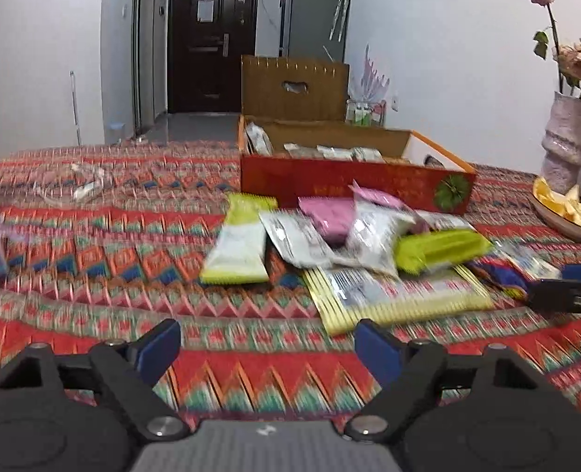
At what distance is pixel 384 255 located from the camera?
1.013ft

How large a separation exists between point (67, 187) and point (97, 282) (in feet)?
0.850

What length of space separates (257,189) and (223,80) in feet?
14.705

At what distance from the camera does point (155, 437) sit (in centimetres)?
5.3

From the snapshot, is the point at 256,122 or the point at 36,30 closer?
the point at 256,122

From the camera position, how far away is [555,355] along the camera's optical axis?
23.7cm

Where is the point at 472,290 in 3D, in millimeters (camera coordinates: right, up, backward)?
(173, -51, -297)

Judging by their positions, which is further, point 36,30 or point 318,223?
point 36,30

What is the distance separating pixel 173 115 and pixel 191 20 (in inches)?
52.39

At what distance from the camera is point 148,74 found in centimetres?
352.4

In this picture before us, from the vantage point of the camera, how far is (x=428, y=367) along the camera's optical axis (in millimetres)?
84

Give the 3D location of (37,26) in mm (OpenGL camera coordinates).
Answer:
(-1956, 1670, -1823)

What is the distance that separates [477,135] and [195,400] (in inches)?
52.19

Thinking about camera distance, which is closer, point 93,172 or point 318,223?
point 318,223

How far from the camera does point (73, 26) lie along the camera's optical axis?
1.918 meters

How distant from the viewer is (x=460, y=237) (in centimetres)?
34.7

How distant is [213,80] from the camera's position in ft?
14.081
